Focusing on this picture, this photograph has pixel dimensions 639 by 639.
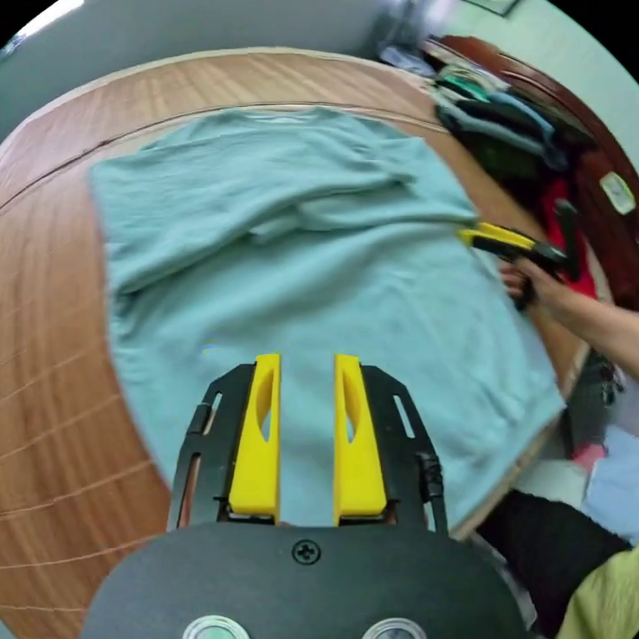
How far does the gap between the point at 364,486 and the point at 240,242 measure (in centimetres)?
25.0

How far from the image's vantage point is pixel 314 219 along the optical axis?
26.4 cm

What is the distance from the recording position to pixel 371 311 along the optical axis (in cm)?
25.5

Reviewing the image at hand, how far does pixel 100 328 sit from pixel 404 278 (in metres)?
0.338

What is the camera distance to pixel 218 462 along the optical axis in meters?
0.063

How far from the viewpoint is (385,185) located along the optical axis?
0.348 m

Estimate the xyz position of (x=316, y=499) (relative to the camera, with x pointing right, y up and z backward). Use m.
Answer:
(-0.001, -0.151, -0.171)

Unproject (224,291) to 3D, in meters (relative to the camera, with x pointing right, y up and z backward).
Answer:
(-0.091, 0.029, -0.226)

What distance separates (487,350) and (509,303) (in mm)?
135

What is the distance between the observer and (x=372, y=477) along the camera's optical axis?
0.062 meters

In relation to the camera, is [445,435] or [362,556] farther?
[445,435]

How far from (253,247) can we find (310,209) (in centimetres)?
7.6

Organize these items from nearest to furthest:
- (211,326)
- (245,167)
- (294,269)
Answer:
(211,326) < (294,269) < (245,167)

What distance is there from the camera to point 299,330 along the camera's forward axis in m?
0.227

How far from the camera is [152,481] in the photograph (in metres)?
0.147

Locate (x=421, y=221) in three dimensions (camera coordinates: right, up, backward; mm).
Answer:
(150, 149, -336)

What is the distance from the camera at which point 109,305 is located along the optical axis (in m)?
0.188

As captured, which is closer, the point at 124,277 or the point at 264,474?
the point at 264,474

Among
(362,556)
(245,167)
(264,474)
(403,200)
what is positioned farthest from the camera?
(403,200)

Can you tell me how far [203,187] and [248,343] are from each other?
0.700 ft

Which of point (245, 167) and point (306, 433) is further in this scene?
point (245, 167)

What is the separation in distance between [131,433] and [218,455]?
0.170 metres

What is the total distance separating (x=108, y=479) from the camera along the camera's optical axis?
13.4cm
